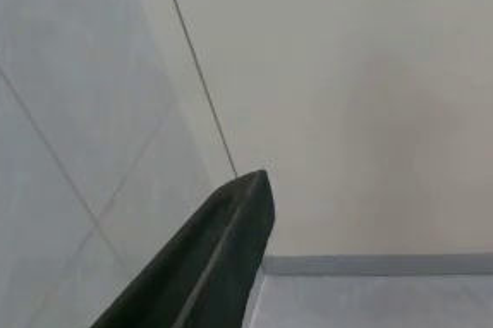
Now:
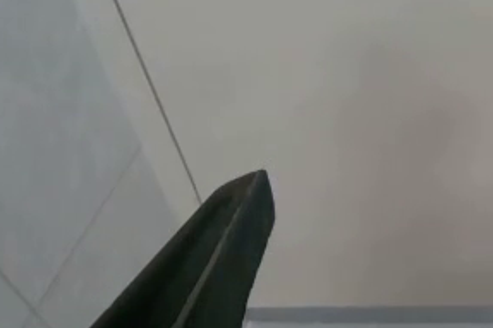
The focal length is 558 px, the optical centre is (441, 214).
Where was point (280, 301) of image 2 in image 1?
[297, 251]
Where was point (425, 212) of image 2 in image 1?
[429, 160]
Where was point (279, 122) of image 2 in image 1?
[300, 75]
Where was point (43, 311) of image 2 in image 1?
[103, 227]
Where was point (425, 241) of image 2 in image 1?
[429, 189]
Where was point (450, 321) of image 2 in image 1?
[452, 275]
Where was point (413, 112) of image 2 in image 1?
[418, 64]
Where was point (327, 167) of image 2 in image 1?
[342, 117]
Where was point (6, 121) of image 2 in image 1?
[77, 58]
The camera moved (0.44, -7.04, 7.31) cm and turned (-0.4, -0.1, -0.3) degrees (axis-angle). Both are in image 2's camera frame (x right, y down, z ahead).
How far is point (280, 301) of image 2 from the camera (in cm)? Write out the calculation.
In image 1: (297, 251)
Lens distortion: small
Corrected for the turn = (297, 251) rotated by (0.4, 0.1, 0.3) degrees = (298, 246)
Shift in y = 246 - 301 = -55 px
Pixels from centre = 246 - 214 = 32 px
Depth = (focal length × move down - pixels from centre × move ahead) / shift = (558 × (-7.04) - 32 × 7.31) / (-55) = (-3928.32 - 233.92) / (-55) = -4162.24 / (-55) = 75.7 cm
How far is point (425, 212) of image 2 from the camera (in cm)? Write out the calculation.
In image 1: (429, 160)
Lens distortion: small
Corrected for the turn = (429, 160) rotated by (0.4, 0.1, 0.3) degrees = (430, 156)
Shift in y = 156 - 212 = -56 px
Pixels from centre = 156 - 214 = -58 px
Depth = (focal length × move down - pixels from centre × move ahead) / shift = (558 × (-7.04) - (-58) × 7.31) / (-56) = (-3928.32 - (-423.98)) / (-56) = -3504.34 / (-56) = 62.6 cm
